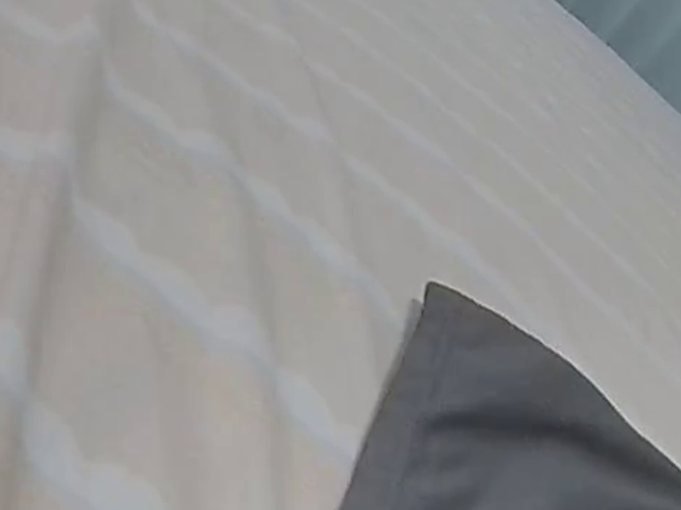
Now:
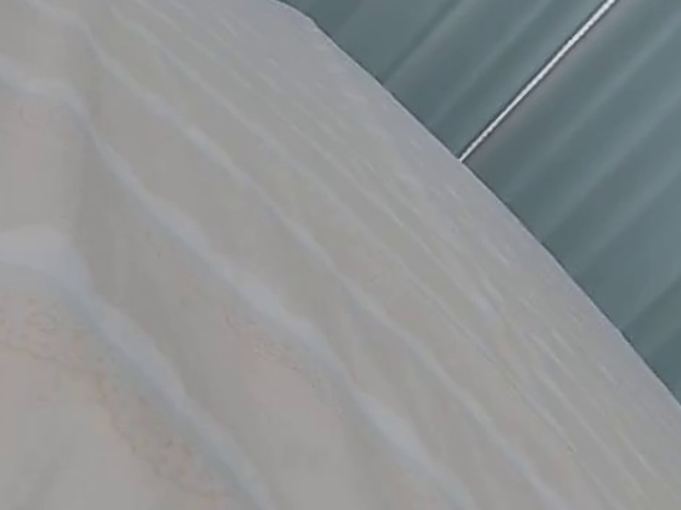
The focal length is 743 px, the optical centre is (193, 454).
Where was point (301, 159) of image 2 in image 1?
[404, 27]
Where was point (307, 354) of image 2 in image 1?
[432, 156]
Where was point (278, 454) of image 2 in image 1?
[428, 201]
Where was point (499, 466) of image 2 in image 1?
[544, 211]
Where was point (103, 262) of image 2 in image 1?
[337, 121]
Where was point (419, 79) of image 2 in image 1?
out of view
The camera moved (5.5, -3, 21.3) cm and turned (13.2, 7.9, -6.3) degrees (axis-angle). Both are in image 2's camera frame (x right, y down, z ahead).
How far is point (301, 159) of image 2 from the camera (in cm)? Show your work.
Match in image 1: (404, 27)
Lens distortion: too large to triangulate
Estimated depth ≈ 35.6 cm
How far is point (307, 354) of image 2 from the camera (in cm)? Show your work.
Match in image 1: (432, 156)
Lens distortion: too large to triangulate
Estimated depth ≈ 20.7 cm
